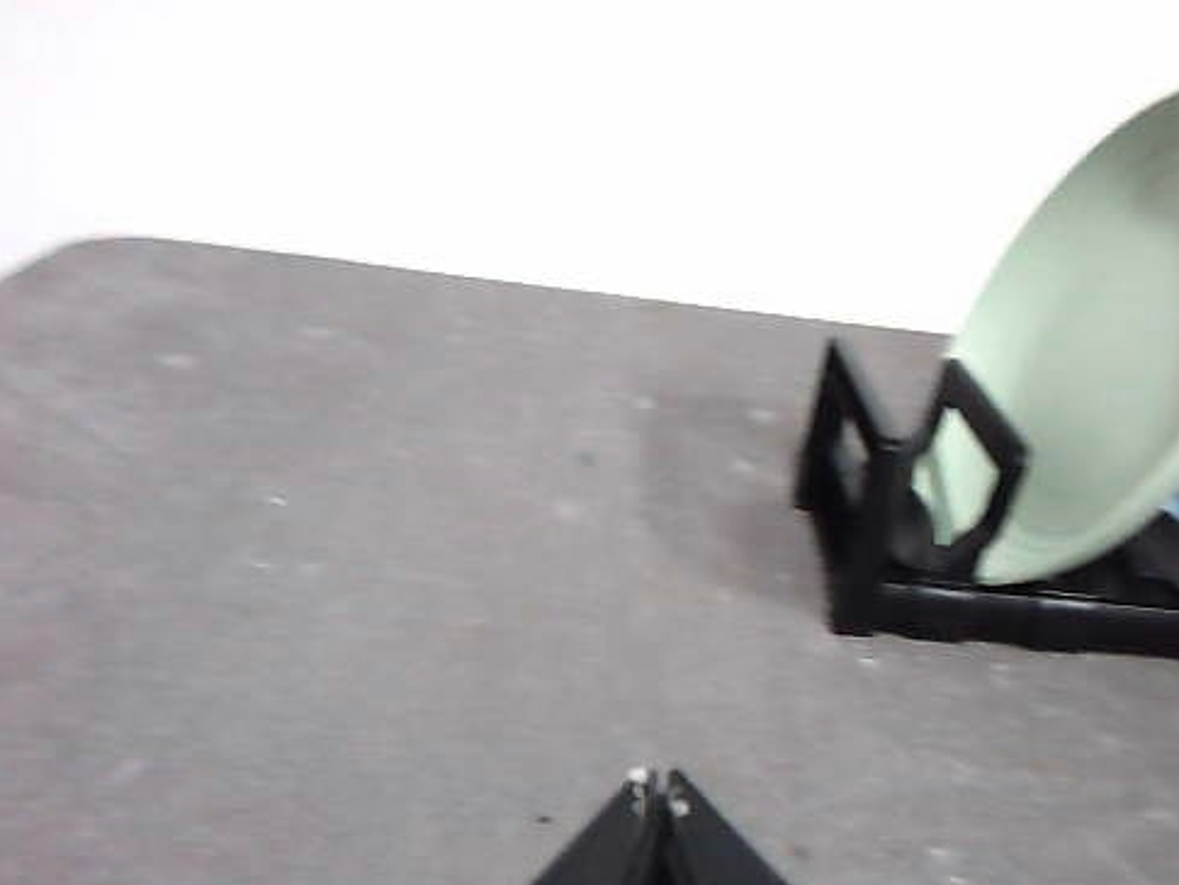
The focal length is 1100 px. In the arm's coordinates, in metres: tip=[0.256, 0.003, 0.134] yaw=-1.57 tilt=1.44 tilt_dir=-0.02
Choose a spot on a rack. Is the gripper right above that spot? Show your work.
Rack: pixel (1080, 596)
Spot straight below the gripper: below the image
Error right in the image ≈ 0.178 m
Error up in the image ≈ 0.269 m
Image right, in the arm's axes = (cos(yaw), sin(yaw)) = (cos(-1.57), sin(-1.57)) = (0.001, -1.000)
Image up, in the arm's axes = (-sin(yaw), cos(yaw)) = (1.000, 0.001)
Move = error right × image right + error up × image up = 0.178 × (0.001, -1.000) + 0.269 × (1.000, 0.001) = (0.269, -0.178) m
Goal = tip + move = (0.256, 0.003) + (0.269, -0.178) = (0.525, -0.175) m
Distance to move = √(0.269² + (-0.178)²) = 0.323 m
Lined up (within 0.02 m)? 0.323 ≥ 0.02, so no
